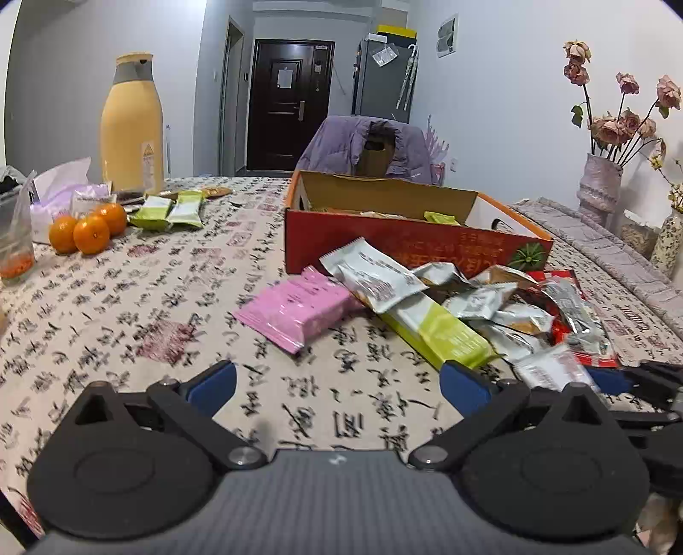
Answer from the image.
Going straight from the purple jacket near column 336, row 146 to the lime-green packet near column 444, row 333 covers 1.179 metres.
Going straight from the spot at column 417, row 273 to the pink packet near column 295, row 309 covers 0.124 metres.
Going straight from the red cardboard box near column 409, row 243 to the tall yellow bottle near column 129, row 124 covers 0.552 metres.
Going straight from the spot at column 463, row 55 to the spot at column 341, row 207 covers 1.993 metres.
